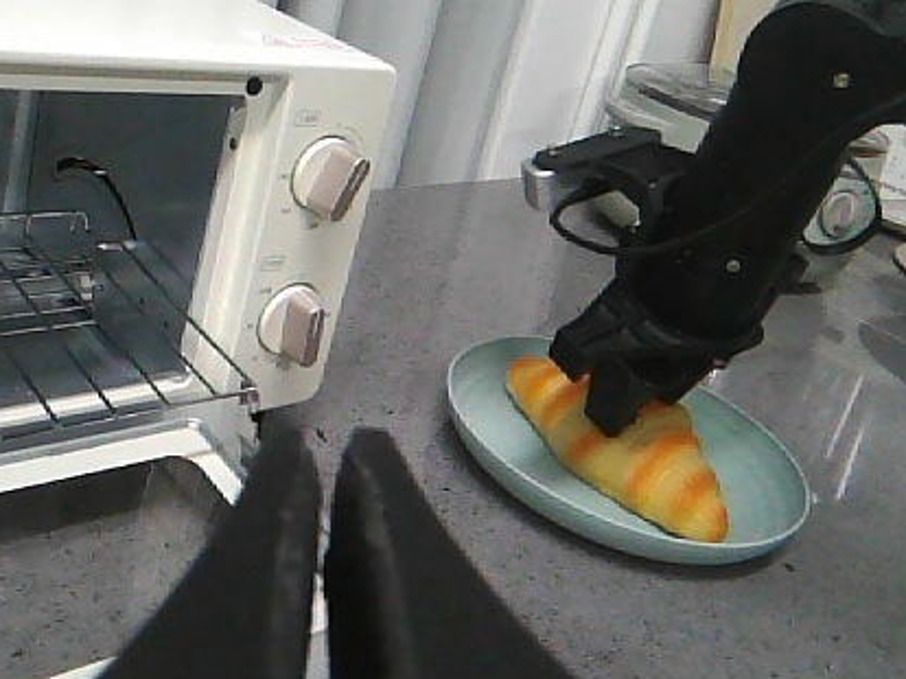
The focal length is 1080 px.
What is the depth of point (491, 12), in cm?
100.9
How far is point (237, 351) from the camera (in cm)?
50.1
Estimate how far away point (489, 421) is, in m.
0.614
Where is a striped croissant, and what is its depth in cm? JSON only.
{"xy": [653, 469], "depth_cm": 55.3}
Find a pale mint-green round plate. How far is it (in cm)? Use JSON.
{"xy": [760, 476], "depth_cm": 61.5}
